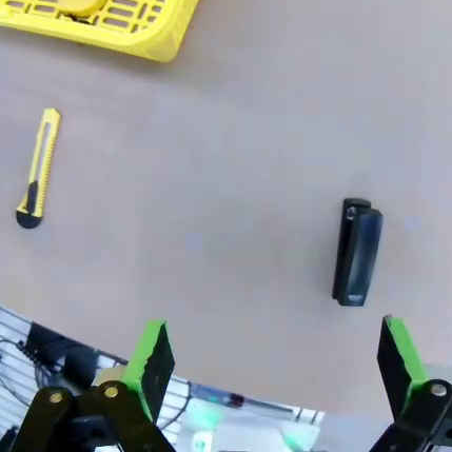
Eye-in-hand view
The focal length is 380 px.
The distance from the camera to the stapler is 39 centimeters.
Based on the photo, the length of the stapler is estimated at 12 centimeters.
